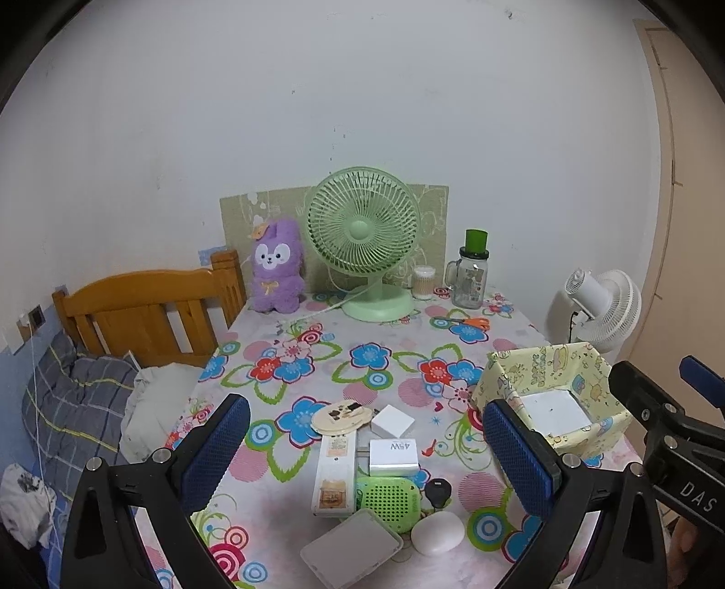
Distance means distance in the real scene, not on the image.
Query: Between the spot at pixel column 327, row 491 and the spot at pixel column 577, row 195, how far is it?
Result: 1008 millimetres
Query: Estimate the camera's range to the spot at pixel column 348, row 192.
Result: 464 millimetres
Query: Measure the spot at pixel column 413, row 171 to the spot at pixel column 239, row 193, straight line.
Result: 440 millimetres
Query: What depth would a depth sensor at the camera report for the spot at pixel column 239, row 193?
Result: 635 millimetres
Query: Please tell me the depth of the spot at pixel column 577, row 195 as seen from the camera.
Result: 675 millimetres
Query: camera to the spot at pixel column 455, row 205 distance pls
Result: 688 millimetres
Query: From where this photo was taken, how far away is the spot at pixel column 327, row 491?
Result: 235 millimetres
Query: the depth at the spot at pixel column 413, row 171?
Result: 648 millimetres
